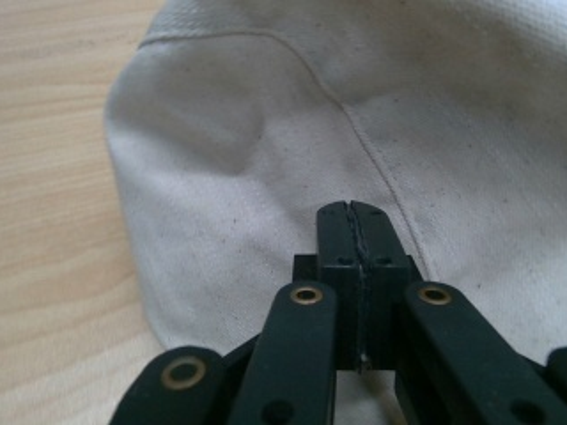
[INFO] 3D dist the surface at [77, 231] to the surface at [172, 270] (centimeters): 5.5
[INFO] estimated depth of the surface at [18, 408] (centimeters): 11.4
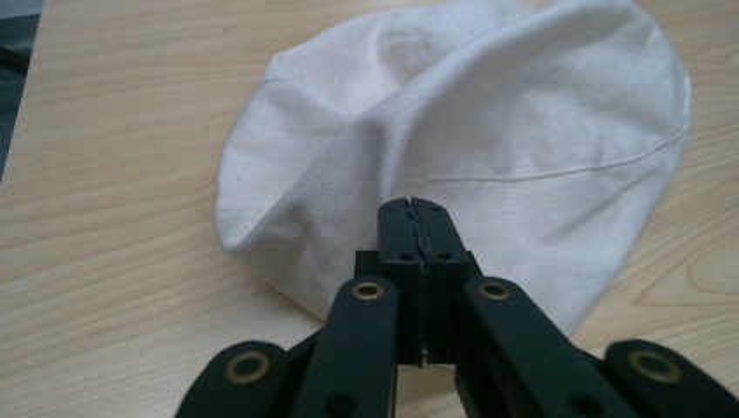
[INFO] 3D dist the surface at [358, 51] to the surface at [312, 272] (centimeters): 13.0
[INFO] estimated depth of the surface at [344, 150] (centimeters): 11.5
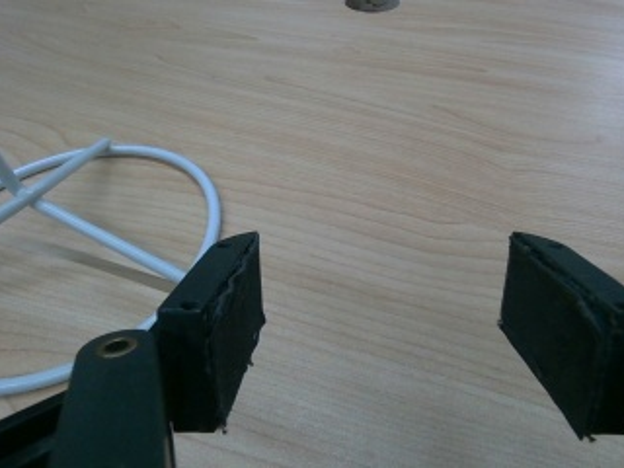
[INFO] 3D dist the surface at [381, 348] to the surface at [305, 199] (centimeters): 8.3
[INFO] estimated depth of the surface at [353, 359] (centimeters): 14.8
